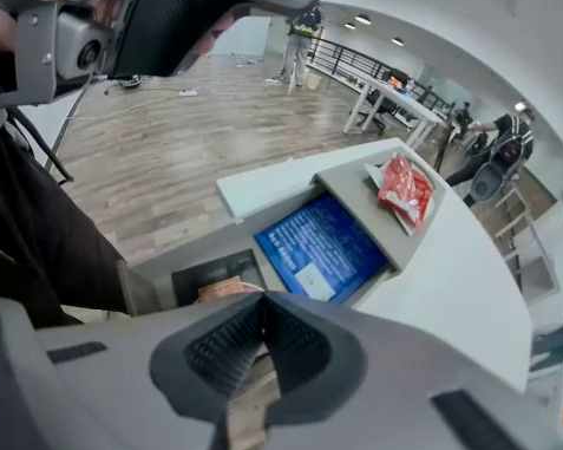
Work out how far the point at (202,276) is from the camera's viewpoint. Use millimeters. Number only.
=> 147
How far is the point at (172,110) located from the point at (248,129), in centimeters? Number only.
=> 89.6
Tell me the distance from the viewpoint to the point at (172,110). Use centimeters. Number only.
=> 147.3
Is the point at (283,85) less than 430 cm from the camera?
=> yes
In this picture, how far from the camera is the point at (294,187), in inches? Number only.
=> 9.5
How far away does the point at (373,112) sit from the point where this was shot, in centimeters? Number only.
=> 197.2
